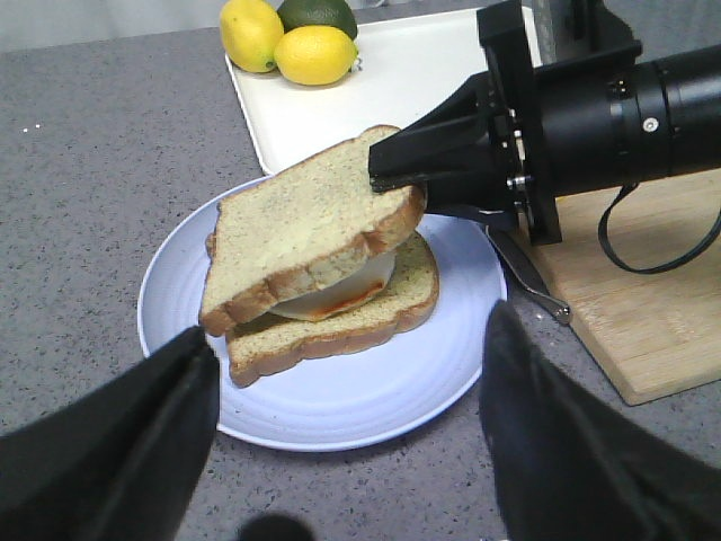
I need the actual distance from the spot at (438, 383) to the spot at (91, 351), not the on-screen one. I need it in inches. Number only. 8
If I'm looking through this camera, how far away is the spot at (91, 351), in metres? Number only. 0.34
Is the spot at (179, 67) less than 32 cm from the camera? no
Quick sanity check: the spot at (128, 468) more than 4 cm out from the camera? yes
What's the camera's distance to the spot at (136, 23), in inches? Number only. 26
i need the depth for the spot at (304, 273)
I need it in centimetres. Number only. 29
